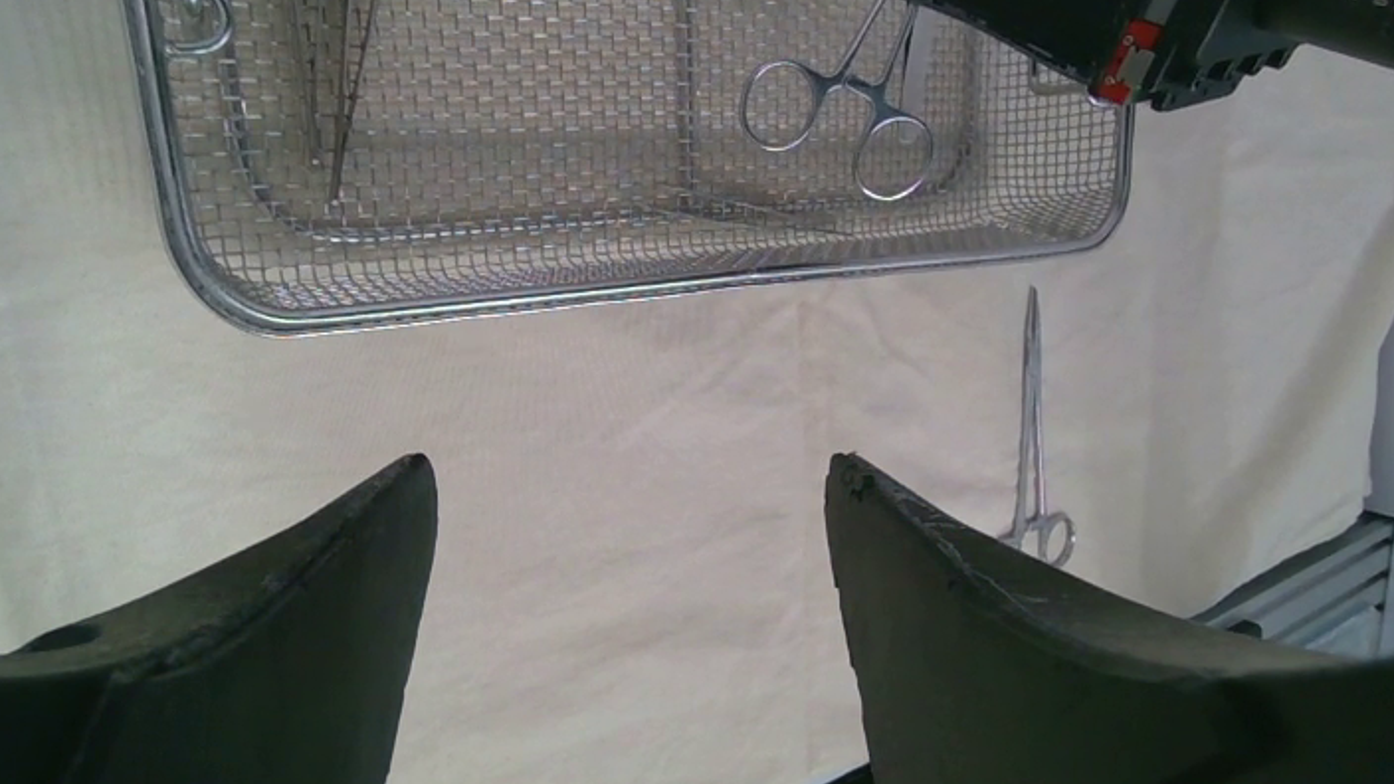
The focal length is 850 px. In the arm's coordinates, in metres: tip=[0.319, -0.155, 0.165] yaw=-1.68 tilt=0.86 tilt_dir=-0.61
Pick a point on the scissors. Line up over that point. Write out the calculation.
Scissors: pixel (1038, 523)
Spot straight below the gripper: (411, 363)
Offset right in the image ≈ 0.333 m
Offset up in the image ≈ -0.114 m
Image right, in the arm's axes = (cos(yaw), sin(yaw)) = (cos(-1.68), sin(-1.68)) = (-0.109, -0.994)
Image up, in the arm's axes = (-sin(yaw), cos(yaw)) = (0.994, -0.109)
Move = offset right · image right + offset up · image up = 0.333 · (-0.109, -0.994) + (-0.114) · (0.994, -0.109) = (-0.150, -0.319) m
Target = tip + move = (0.319, -0.155) + (-0.150, -0.319) = (0.169, -0.474) m
Length of the move = √((-0.150)² + (-0.319)²) = 0.353 m
Lined up before moving (within 0.02 m)? 0.353 ≥ 0.02, so no
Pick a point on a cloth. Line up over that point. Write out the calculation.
Cloth: pixel (58, 440)
Spot straight below the gripper: (411, 363)
Offset right in the image ≈ -0.100 m
Offset up in the image ≈ -0.014 m
Image right, in the arm's axes = (cos(yaw), sin(yaw)) = (cos(-1.68), sin(-1.68)) = (-0.109, -0.994)
Image up, in the arm's axes = (-sin(yaw), cos(yaw)) = (0.994, -0.109)
Move = offset right · image right + offset up · image up = -0.100 · (-0.109, -0.994) + (-0.014) · (0.994, -0.109) = (-0.003, 0.101) m
Target = tip + move = (0.319, -0.155) + (-0.003, 0.101) = (0.316, -0.054) m
Length of the move = √((-0.003)² + 0.101²) = 0.101 m
Lined up before moving (within 0.02 m)? 0.101 ≥ 0.02, so no
